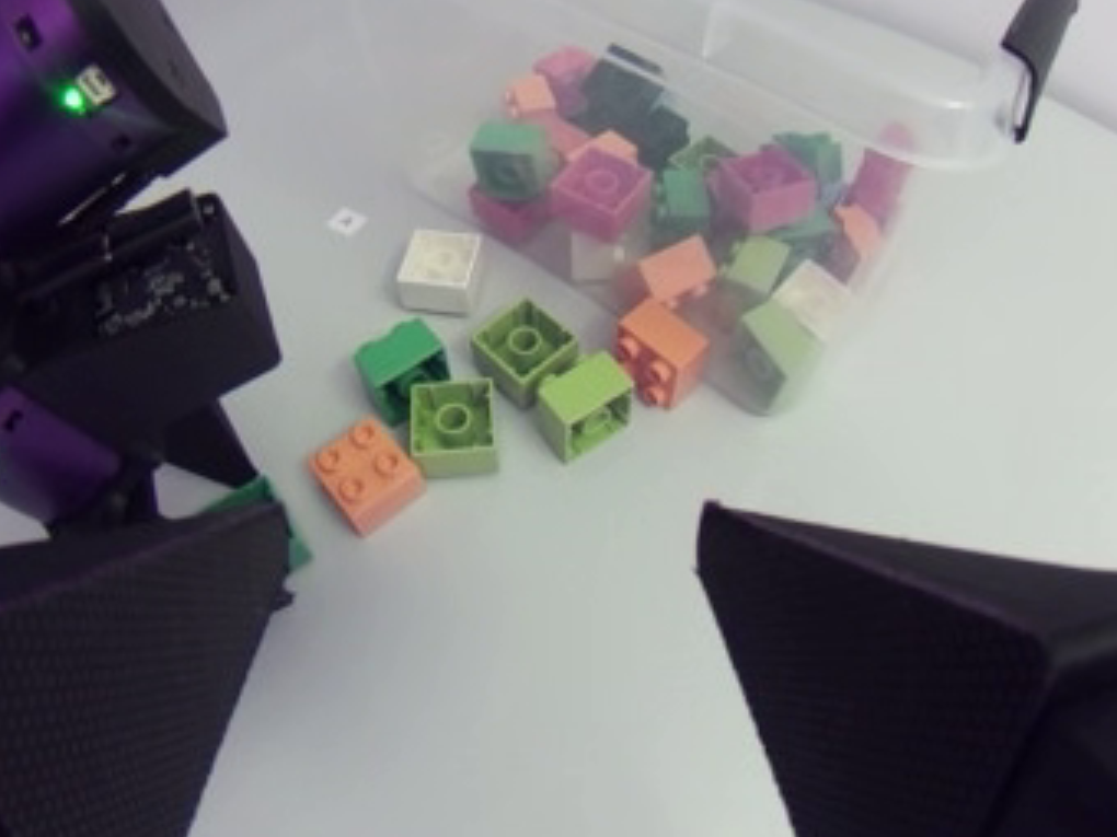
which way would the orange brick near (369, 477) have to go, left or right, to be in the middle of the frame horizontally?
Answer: right
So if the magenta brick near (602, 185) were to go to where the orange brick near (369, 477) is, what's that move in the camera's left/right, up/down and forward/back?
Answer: 8.5 centimetres to the left / 10.7 centimetres down / 0.3 centimetres forward
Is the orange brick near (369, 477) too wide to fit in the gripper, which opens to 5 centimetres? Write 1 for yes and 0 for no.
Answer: 0
